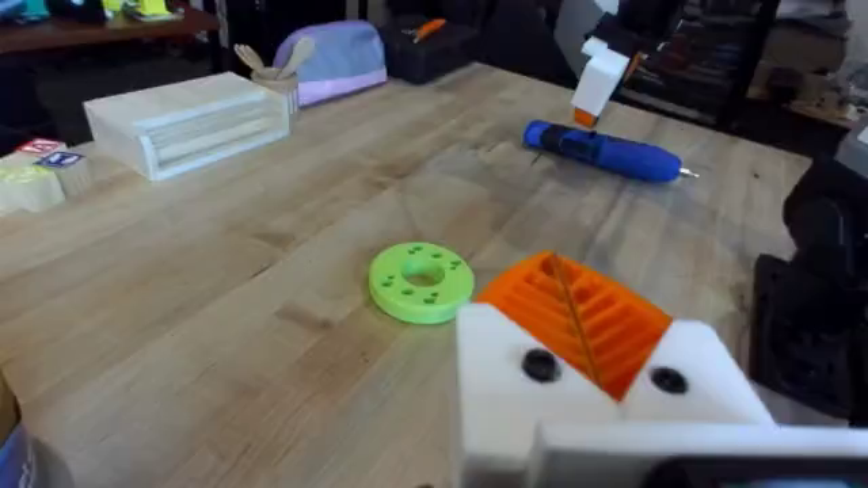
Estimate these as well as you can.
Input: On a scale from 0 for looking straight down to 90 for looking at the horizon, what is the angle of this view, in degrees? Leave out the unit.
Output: 54
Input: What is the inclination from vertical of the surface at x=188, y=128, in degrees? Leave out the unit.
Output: 20
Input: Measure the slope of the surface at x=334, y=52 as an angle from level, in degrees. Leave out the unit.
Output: 74
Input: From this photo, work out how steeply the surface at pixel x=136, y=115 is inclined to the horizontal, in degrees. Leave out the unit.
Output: 2
